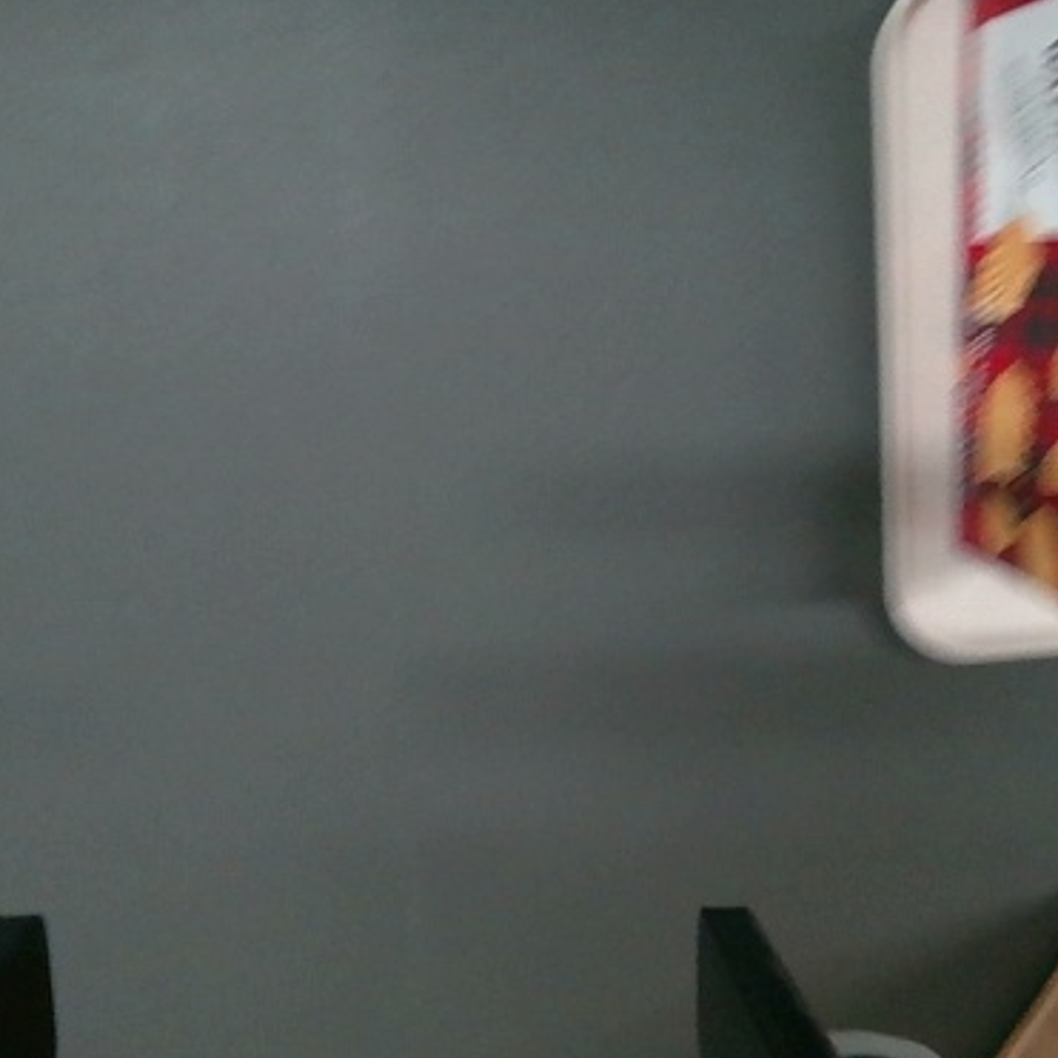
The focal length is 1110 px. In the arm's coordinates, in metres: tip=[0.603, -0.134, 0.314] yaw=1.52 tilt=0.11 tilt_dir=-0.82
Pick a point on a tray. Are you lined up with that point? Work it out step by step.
Tray: at (962, 608)
Spot straight below the gripper: (471, 511)
Gap right in the image ≈ 0.204 m
Gap up in the image ≈ -0.040 m
Image right, in the arm's axes = (cos(yaw), sin(yaw)) = (cos(1.52), sin(1.52)) = (0.051, 0.999)
Image up, in the arm's axes = (-sin(yaw), cos(yaw)) = (-0.999, 0.051)
Move = gap right * image right + gap up * image up = 0.204 * (0.051, 0.999) + (-0.040) * (-0.999, 0.051) = (0.050, 0.202) m
Goal = tip + move = (0.603, -0.134) + (0.050, 0.202) = (0.653, 0.068) m
Length of the move = sqrt(0.050^2 + 0.202^2) = 0.208 m
Lined up (within 0.02 m)? 0.208 >= 0.02, so no
